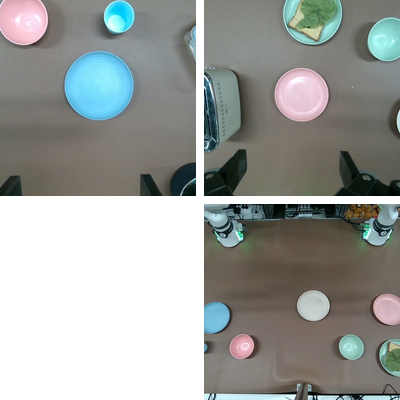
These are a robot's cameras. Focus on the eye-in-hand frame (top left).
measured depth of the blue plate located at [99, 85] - 60.7 cm
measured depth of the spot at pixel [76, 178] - 64.2 cm
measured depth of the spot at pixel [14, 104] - 61.5 cm
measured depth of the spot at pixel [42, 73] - 60.6 cm
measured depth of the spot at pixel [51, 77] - 60.8 cm
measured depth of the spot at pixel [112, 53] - 59.8 cm
